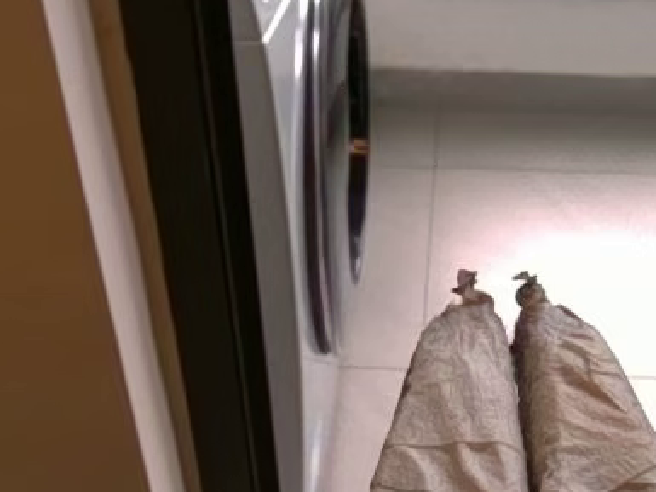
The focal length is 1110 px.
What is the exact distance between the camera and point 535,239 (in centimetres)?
194.4

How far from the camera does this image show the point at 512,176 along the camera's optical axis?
209.3 cm

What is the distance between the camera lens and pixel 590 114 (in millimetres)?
2240

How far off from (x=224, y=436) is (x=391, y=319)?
102.6cm

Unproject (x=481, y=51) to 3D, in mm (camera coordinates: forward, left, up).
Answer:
(2361, -325, 399)

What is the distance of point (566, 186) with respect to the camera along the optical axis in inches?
81.27

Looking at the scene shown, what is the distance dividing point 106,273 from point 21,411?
121 mm

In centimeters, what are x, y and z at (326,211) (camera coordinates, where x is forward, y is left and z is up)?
(125.4, -0.1, 3.5)

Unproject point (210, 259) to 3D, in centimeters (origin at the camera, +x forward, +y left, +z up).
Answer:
(69.4, 7.1, -1.0)

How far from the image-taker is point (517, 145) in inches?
85.45

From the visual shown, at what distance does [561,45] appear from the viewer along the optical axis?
2.324 m

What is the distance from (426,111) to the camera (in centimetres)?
230.6

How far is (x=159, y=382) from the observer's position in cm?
72.6

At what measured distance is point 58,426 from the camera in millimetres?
668
